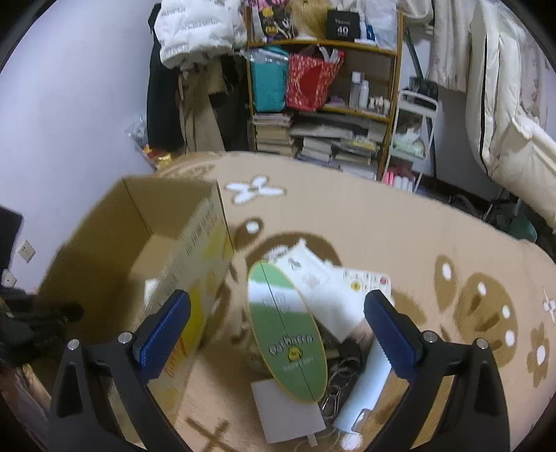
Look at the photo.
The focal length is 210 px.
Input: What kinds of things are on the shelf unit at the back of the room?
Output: Bags, bottles, and stacks of papers or books
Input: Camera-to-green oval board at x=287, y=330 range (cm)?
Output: ~17.3cm
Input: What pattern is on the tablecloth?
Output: Scattered flowers and leaves
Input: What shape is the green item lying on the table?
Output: A long oval
